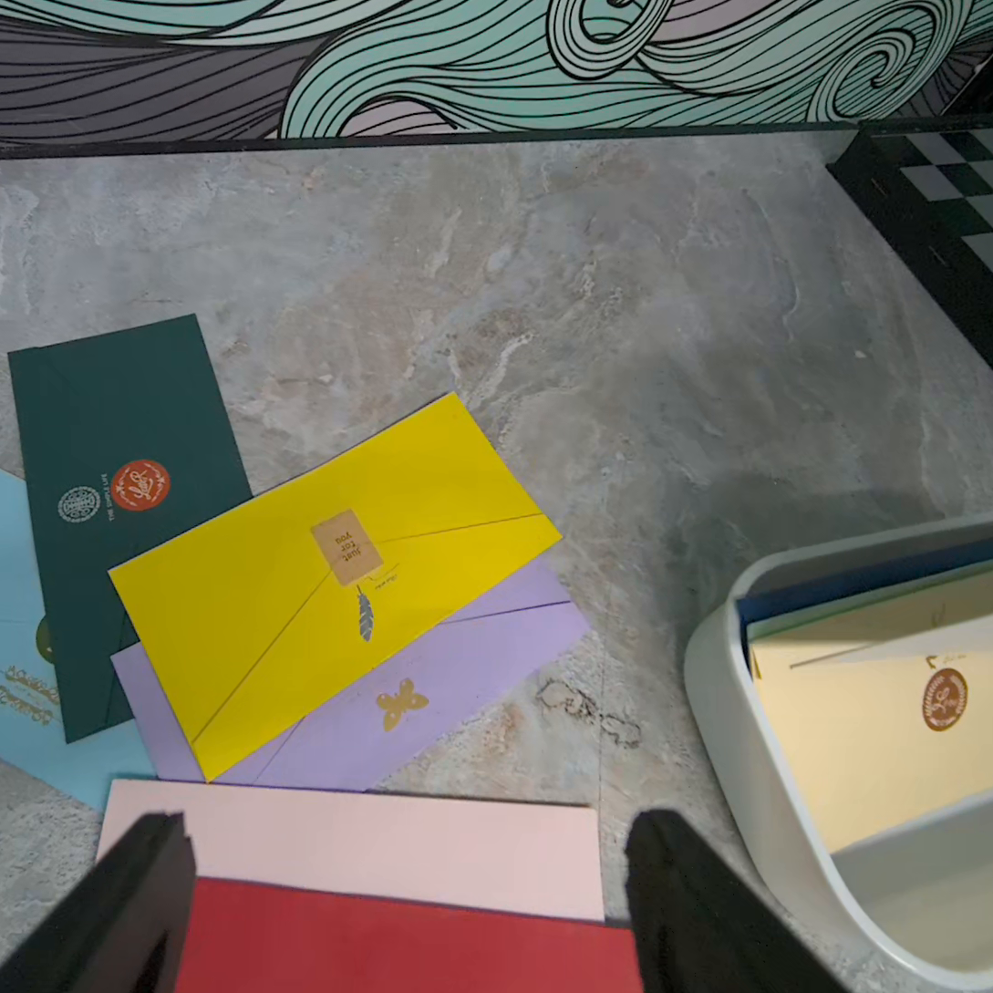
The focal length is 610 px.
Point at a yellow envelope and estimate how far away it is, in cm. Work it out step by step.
Pixel: (288, 595)
Edge pixels: (158, 677), (493, 450)
Apparent span = sqrt((493 - 158)^2 + (677 - 450)^2) = 405 px
Physical span ≈ 21.8 cm
Distance = focal length * physical span / apparent span = 610 * 21.8 / 405 = 32.8 cm
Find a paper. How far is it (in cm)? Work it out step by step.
Pixel: (513, 857)
Edge pixels: (102, 830), (599, 864)
Apparent span = sqrt((599 - 102)^2 + (864 - 830)^2) = 498 px
Physical span ≈ 22.2 cm
Distance = focal length * physical span / apparent span = 610 * 22.2 / 498 = 27.2 cm
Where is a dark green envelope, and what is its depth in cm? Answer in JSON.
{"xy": [118, 401], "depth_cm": 36.0}
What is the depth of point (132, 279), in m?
0.403
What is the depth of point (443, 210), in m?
0.475
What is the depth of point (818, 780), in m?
0.287
